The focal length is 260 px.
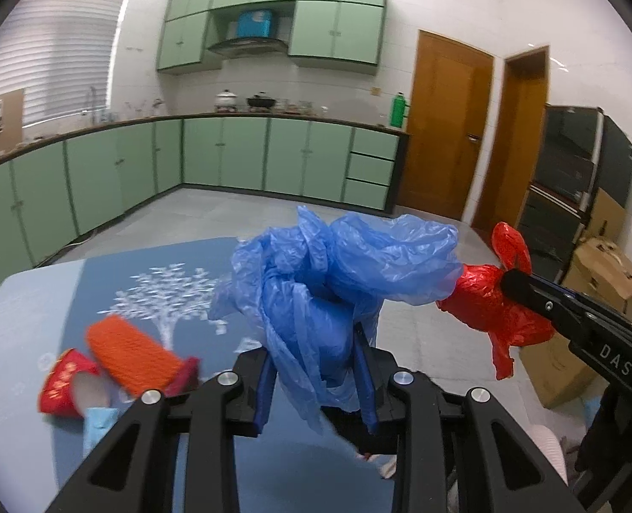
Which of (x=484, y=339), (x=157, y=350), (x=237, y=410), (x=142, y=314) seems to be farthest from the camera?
(x=484, y=339)

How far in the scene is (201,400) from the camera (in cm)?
6.4

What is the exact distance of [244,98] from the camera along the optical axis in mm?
2357

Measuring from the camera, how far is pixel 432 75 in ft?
6.410

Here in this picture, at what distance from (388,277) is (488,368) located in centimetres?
113.9

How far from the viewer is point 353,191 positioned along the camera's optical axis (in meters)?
2.170

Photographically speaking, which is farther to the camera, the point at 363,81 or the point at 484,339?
the point at 363,81

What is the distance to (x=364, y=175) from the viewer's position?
2.086m

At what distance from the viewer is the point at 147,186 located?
187.6cm

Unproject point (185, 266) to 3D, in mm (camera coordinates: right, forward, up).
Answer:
(-218, 399, -16)

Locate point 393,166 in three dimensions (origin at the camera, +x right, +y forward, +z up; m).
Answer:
(0.639, 2.005, 0.742)

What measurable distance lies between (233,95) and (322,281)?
2727 millimetres

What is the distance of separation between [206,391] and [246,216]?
1910mm

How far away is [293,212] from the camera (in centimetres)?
205.0

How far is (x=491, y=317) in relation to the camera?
138 millimetres

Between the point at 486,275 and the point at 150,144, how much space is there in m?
2.427

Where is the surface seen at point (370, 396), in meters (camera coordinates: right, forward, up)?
(0.017, 0.072, -0.044)

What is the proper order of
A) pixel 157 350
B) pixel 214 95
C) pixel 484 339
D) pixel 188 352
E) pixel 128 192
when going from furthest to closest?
pixel 214 95 > pixel 128 192 > pixel 484 339 > pixel 188 352 > pixel 157 350

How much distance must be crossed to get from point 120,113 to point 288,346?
2.834m

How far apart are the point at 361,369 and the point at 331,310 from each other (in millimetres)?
27

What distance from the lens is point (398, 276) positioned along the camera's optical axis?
94mm

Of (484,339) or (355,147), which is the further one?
(355,147)

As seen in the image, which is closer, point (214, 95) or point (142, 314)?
point (142, 314)
